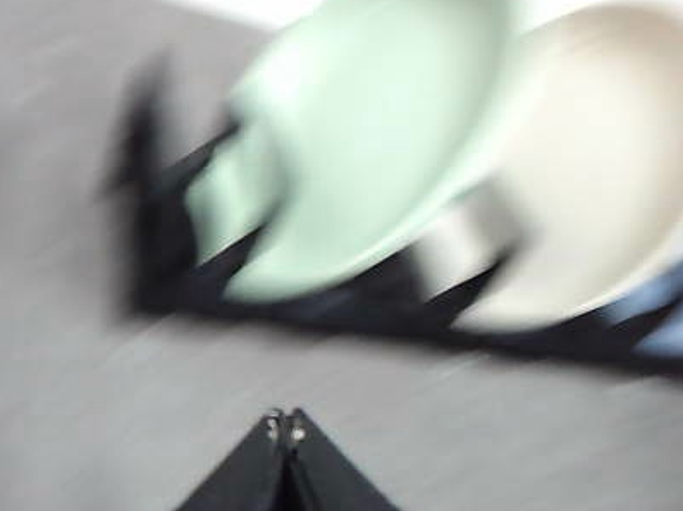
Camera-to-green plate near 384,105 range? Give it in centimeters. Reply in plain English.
The z-distance from the camera to the green plate near 384,105 is 39.7 cm.
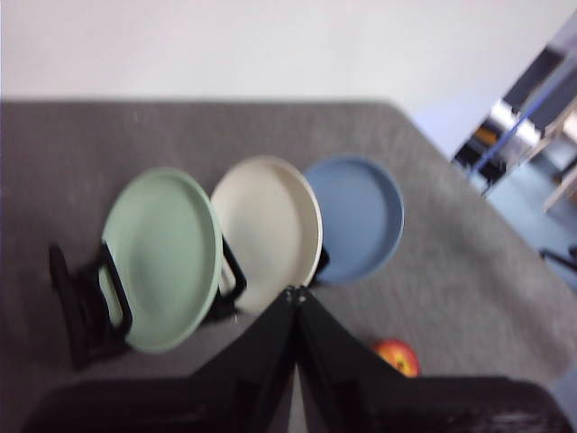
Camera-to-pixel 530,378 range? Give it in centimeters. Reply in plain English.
The z-distance from the camera to pixel 530,378 is 68.9 cm.
